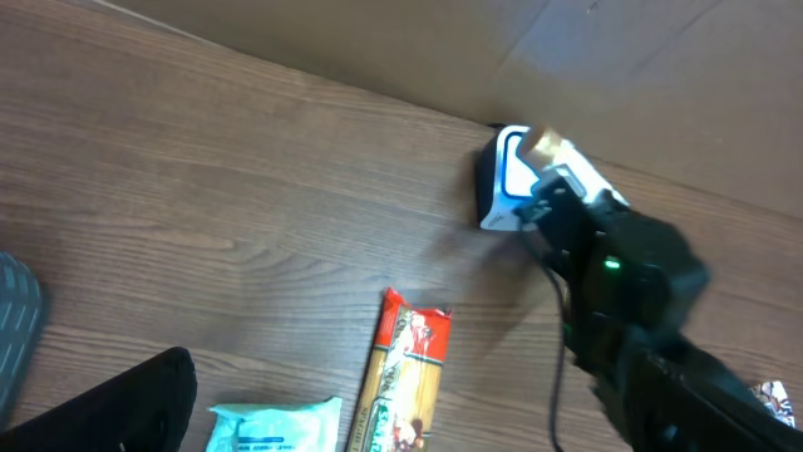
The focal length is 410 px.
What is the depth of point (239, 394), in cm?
43.2
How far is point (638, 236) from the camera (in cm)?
29.5
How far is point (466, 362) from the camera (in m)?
0.504
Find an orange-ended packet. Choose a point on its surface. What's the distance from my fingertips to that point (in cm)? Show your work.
Where the fingertips would meet: pixel (400, 371), depth ≈ 9.5 cm
Orange-ended packet: pixel (392, 426), depth ≈ 42.8 cm
Ahead = object depth - fingertip depth = 42.8 - 9.5 = 33.3 cm
Right of the fingertips ≈ -1.2 cm
Down from the fingertips ≈ 17.6 cm
Distance = √(ahead² + right² + down²) = √(33.3² + (-1.2)² + 17.6²) = 37.7 cm
